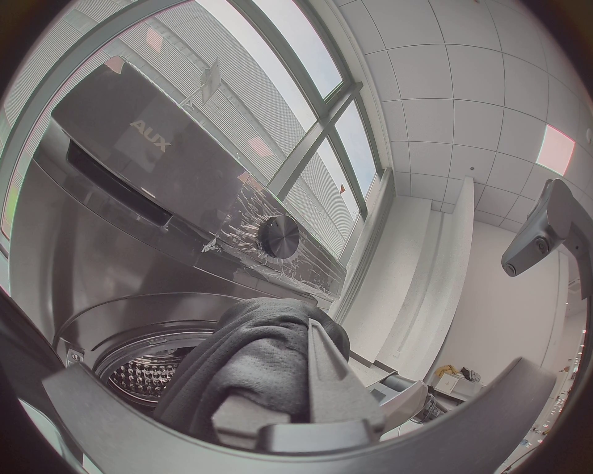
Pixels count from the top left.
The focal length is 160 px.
**Question:** I'd like to know which is nearer the camera: the point at <370, 231> or the point at <228, 223>.
**Answer:** point at <228, 223>

**Question:** I'd like to know which is nearer the camera: the point at <397, 107> or the point at <280, 146>.
**Answer:** point at <280, 146>

**Question:** I'd like to know which is nearer the camera: the point at <250, 268> or the point at <372, 376>.
**Answer:** point at <250, 268>

**Question:** the depth at the point at <164, 203>? In centimeters, please. Leave out the unit.
**Answer:** 11.3

**Question:** what's the real distance the point at <372, 376> to the point at <250, 268>
In centimeters, please. Leave out the unit.
**Answer:** 248.6

